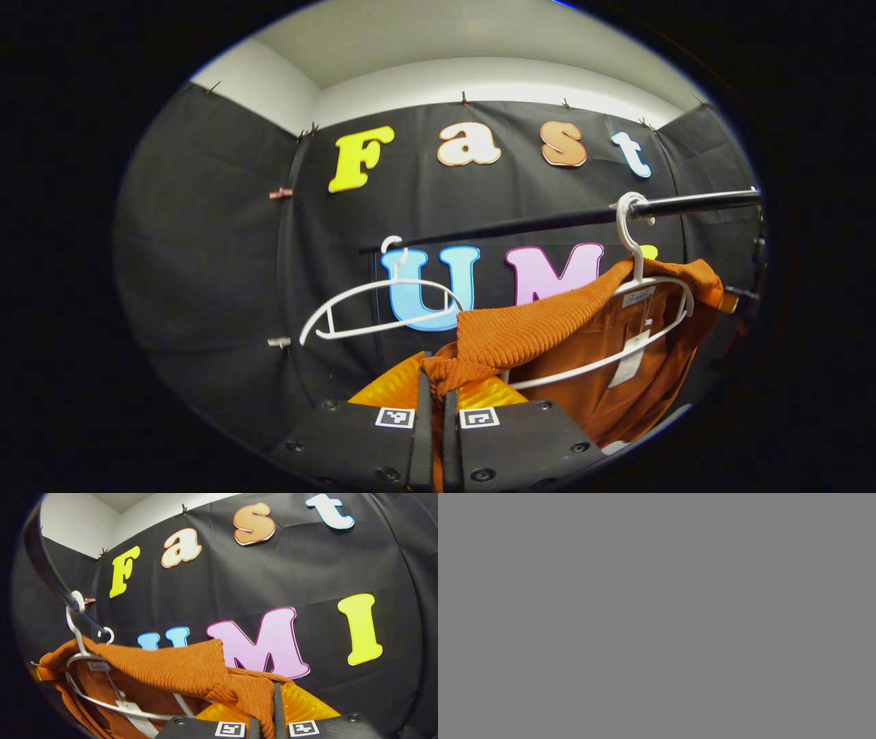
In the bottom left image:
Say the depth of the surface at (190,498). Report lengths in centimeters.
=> ~122.0 cm
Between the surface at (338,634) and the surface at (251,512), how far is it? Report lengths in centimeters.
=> ~74.0 cm
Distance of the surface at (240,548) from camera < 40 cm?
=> No
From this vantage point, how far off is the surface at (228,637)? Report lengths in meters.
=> ~0.652 m
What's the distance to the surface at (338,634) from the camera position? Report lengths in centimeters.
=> ~49.4 cm
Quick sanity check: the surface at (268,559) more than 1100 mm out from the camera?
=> No
